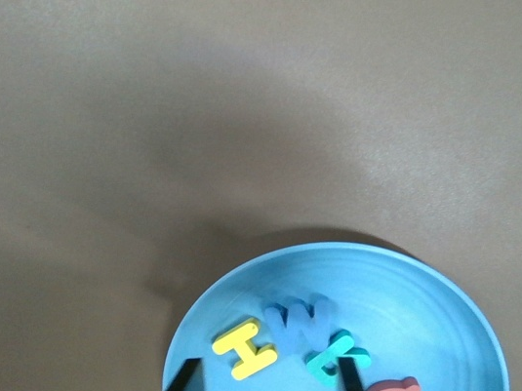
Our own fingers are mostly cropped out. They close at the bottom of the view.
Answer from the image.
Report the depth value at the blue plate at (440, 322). 21.8 centimeters
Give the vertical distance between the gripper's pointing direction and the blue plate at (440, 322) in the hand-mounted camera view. 0.3 centimeters up
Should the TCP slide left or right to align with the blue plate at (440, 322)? right
